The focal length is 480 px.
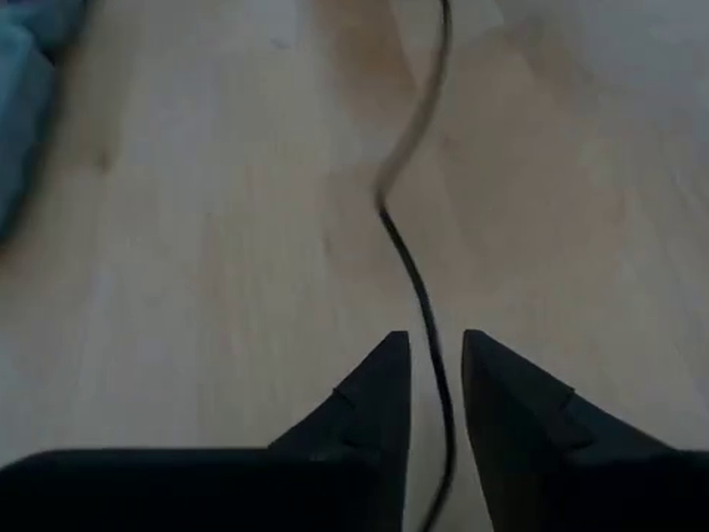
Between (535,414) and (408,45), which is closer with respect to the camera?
(535,414)

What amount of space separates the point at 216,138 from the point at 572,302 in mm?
150

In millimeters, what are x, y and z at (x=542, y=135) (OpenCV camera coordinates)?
(63, -44, 156)

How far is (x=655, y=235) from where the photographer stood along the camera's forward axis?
12.8cm

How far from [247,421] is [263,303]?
0.036 metres

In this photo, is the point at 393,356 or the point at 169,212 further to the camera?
the point at 169,212

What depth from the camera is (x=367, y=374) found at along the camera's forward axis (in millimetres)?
81

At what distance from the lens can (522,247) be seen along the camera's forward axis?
0.137m

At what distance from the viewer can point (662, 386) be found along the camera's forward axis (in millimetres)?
108

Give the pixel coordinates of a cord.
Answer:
[424, 302]

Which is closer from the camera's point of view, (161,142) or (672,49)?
(672,49)

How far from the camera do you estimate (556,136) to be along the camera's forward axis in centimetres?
15.4

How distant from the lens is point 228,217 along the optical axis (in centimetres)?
17.5

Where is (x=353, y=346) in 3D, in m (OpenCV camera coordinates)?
(0.000, 0.023, 0.136)

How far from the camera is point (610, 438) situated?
5.8 centimetres

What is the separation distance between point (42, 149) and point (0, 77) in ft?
0.114

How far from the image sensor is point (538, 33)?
0.596 feet

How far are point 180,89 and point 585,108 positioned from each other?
172mm
